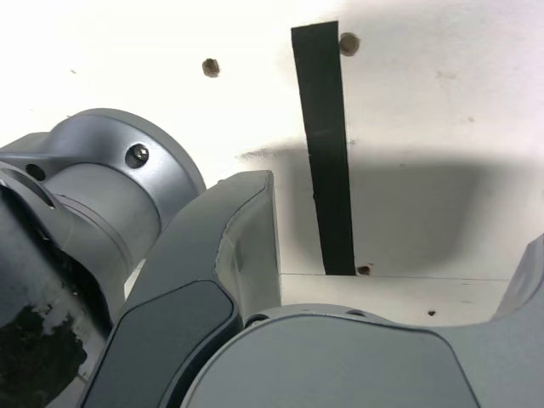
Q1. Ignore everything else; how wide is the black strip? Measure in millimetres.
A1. 19 mm or so.

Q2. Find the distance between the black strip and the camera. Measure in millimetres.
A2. Approximately 145 mm.

